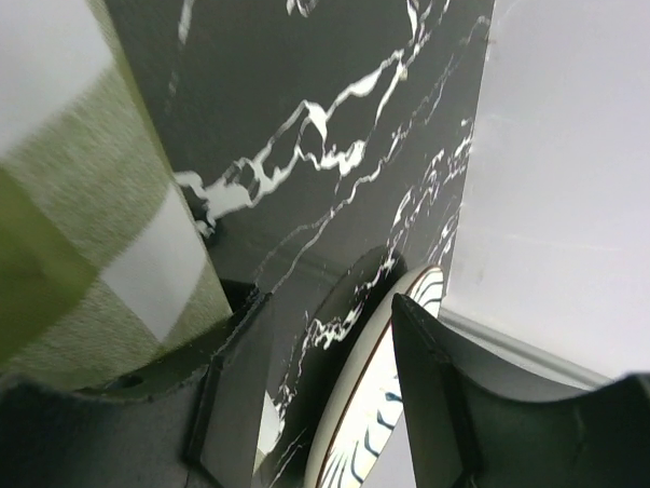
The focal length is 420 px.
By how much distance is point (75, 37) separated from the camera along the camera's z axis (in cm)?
5.6

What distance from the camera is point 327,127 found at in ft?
0.49

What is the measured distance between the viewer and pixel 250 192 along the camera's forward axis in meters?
0.12

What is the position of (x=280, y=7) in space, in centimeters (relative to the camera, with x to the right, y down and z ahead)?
(-1.1, -6.1, 10.8)

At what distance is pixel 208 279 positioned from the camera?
0.11 metres

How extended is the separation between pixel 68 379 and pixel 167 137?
52mm

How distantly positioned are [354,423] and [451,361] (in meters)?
0.25

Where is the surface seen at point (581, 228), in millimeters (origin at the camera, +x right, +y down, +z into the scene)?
(222, -14, 358)

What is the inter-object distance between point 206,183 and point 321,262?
85 millimetres

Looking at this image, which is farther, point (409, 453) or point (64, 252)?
point (409, 453)

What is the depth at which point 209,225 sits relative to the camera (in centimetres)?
11.4

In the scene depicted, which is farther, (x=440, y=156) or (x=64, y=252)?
(x=440, y=156)

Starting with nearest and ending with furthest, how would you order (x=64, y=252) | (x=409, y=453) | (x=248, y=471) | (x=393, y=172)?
(x=64, y=252) < (x=248, y=471) < (x=393, y=172) < (x=409, y=453)

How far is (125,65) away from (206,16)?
2.7cm

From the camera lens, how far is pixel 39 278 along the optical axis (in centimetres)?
6.6

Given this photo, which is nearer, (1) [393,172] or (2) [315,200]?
(2) [315,200]

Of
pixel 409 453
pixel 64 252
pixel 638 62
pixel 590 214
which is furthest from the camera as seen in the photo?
pixel 409 453

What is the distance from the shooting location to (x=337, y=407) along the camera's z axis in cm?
22.6

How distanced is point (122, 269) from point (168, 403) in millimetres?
30

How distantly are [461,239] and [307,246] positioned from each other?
0.32 meters

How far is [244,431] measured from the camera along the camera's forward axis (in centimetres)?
10.8

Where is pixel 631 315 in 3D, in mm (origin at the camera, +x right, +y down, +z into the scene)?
(294, 69, 394)

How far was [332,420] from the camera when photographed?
0.741ft
